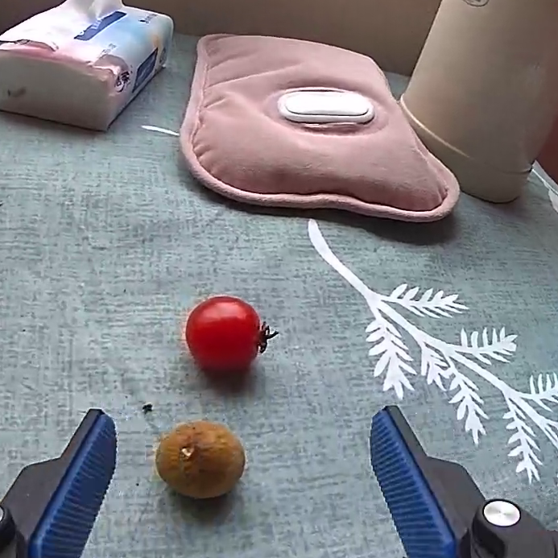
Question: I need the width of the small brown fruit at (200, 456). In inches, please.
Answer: 1.1 inches

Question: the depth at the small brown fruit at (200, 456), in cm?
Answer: 14.5 centimeters

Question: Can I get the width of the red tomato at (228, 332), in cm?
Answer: 2.9 centimeters

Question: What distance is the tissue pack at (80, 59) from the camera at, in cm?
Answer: 26.7 centimeters

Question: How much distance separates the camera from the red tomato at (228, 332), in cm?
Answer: 18.2 centimeters

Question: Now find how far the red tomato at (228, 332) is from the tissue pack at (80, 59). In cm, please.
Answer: 20.0 centimeters

